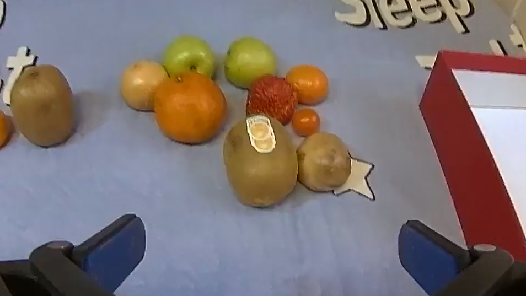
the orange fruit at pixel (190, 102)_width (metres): 0.058
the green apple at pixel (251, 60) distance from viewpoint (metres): 0.367
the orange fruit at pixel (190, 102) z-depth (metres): 0.309
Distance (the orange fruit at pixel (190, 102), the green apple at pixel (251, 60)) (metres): 0.083
